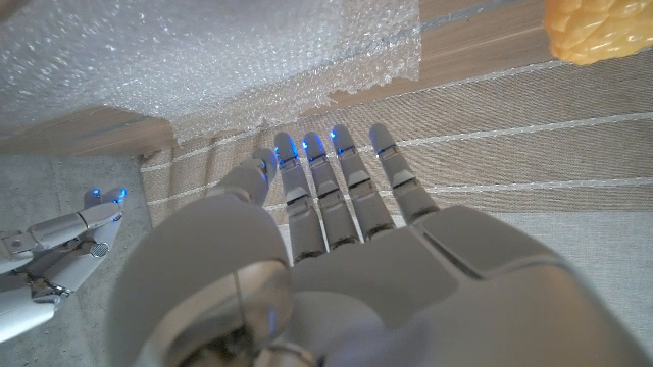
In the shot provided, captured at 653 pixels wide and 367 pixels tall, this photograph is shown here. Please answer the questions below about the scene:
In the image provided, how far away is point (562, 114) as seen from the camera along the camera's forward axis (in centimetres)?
44.2

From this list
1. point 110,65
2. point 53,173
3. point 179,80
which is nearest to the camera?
point 110,65

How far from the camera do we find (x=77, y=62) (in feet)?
0.73

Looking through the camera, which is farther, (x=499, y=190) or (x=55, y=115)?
(x=499, y=190)

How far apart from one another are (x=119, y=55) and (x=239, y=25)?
123 mm

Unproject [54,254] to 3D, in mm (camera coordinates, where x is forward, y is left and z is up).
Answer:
(213, 251, -56)

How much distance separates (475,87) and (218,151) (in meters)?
0.69

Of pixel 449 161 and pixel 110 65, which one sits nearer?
pixel 110 65

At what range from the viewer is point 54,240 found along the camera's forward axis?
0.643 feet

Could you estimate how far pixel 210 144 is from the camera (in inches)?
28.06

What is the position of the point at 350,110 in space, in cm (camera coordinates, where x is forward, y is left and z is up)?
(56.8, -7.3, 18.2)

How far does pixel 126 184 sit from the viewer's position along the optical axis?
78.5 cm

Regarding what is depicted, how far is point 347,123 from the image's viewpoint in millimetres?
575

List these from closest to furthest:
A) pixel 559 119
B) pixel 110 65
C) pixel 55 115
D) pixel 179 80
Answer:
pixel 110 65 < pixel 179 80 < pixel 55 115 < pixel 559 119

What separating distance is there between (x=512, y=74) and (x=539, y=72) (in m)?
0.04

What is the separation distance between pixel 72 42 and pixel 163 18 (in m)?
0.09

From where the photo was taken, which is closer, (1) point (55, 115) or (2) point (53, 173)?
(1) point (55, 115)

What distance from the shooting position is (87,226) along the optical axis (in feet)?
0.70

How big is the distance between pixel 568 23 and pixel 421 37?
0.453 feet

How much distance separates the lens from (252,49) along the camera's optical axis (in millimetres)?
245

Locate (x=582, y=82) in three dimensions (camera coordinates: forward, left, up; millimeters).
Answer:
(427, -490, 186)

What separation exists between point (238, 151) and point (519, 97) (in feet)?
2.28

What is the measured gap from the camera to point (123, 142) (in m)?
0.58
